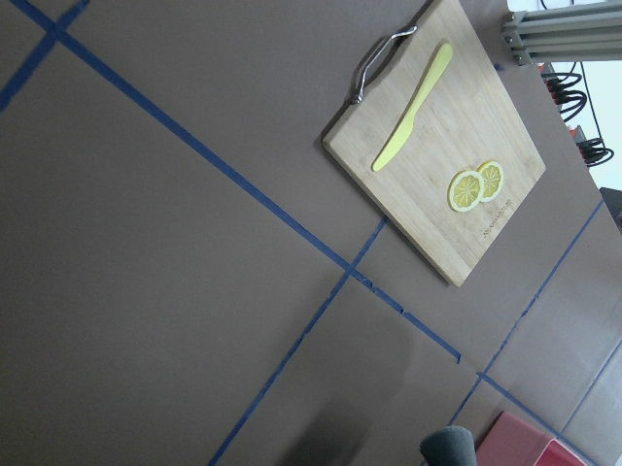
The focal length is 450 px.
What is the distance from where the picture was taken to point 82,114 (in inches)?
15.55

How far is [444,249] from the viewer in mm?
651

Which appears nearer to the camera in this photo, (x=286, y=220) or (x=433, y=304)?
(x=286, y=220)

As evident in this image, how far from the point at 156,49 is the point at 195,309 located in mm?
267

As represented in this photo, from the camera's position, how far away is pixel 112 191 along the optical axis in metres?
0.425

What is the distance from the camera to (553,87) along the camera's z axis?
734 millimetres

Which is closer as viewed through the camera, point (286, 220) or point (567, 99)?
point (286, 220)

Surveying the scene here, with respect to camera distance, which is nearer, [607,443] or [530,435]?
[530,435]

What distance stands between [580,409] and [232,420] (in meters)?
0.887

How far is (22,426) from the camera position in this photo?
1.455 ft

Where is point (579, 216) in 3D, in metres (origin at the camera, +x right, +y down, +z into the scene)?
(0.486, -0.036, 0.818)

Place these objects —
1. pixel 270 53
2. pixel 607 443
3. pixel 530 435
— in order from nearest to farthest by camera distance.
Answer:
pixel 270 53 < pixel 530 435 < pixel 607 443

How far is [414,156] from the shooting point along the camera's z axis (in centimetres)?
57.4

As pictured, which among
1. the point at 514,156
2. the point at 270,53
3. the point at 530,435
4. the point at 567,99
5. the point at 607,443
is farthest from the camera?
the point at 607,443

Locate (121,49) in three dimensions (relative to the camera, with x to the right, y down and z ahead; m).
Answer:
(-0.166, -0.163, 0.396)

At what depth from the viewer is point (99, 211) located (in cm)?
42.4

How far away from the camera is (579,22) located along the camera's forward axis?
1.687ft

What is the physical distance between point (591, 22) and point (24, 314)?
2.181 feet

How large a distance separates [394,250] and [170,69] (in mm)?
362

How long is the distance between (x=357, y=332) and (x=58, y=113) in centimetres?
44.2

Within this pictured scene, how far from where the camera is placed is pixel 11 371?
1.394 ft

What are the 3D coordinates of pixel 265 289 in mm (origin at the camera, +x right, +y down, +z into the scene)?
(-54, 65, 538)
